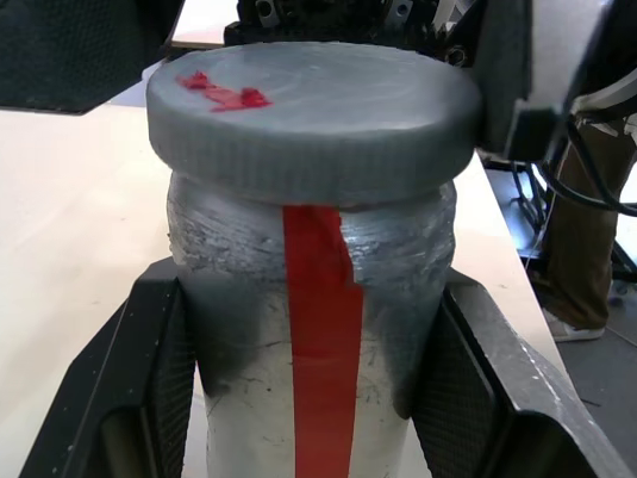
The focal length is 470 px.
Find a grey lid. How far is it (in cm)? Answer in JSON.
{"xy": [351, 149], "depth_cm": 5.5}
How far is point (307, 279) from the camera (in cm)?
6.2
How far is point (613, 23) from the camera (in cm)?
19.9
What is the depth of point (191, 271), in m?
0.071
